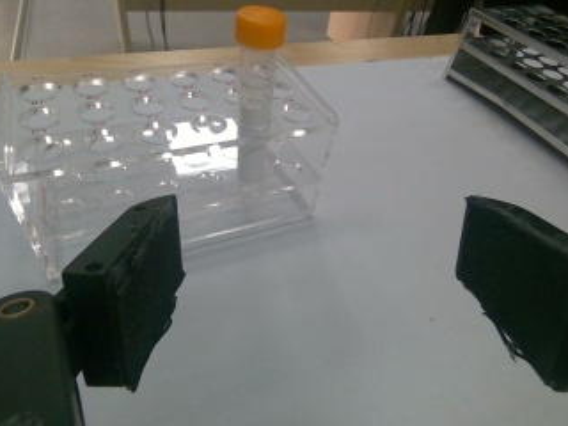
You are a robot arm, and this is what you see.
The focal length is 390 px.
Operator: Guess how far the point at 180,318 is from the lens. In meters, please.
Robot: 0.190 m
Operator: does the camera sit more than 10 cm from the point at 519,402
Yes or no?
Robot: yes
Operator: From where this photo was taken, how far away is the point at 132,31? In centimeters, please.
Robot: 144.4 cm
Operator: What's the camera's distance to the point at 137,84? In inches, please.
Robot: 8.1 in
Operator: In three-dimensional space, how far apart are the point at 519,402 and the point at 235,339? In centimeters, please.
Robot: 13.9 cm
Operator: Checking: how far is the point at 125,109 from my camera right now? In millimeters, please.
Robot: 189 mm
